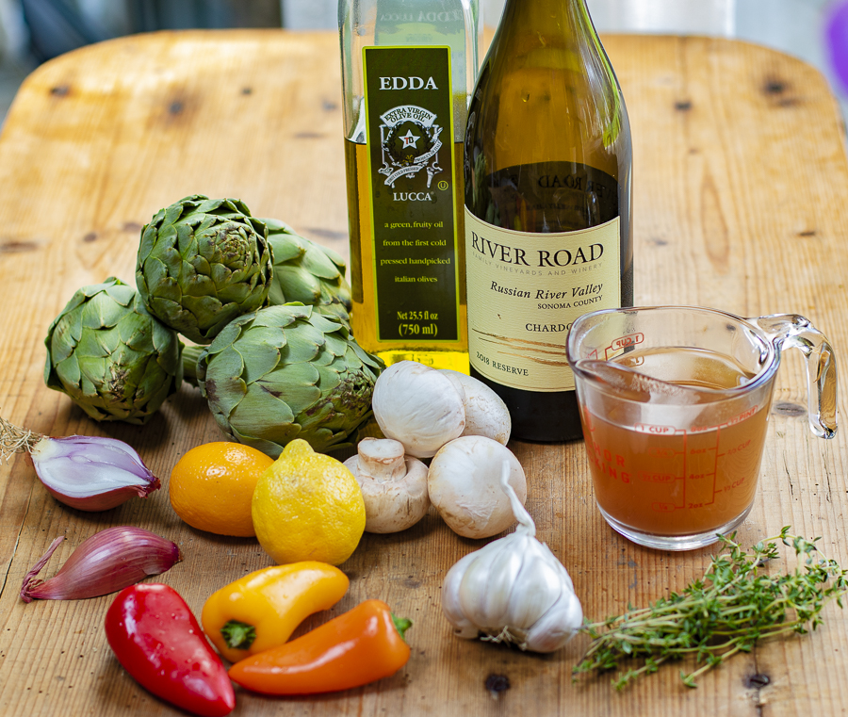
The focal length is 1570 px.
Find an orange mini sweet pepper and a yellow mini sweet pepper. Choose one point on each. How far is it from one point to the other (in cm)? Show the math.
Orange mini sweet pepper: pixel (331, 655), depth ~ 63.2 cm
Yellow mini sweet pepper: pixel (269, 606), depth ~ 64.5 cm
Gap in the image plane ~ 3.2 cm
Depth gap = 64.5 - 63.2 = 1.3 cm
Distance = sqrt(gap in the image plane**2 + depth gap**2) = sqrt(3.2**2 + 1.3**2) = 3.5 cm
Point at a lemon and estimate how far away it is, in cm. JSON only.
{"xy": [307, 508], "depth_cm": 67.4}
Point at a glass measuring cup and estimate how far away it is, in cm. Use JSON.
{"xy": [686, 414], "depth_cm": 65.8}
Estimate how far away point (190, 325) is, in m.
0.762
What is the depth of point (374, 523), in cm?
70.9
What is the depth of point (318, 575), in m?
0.662
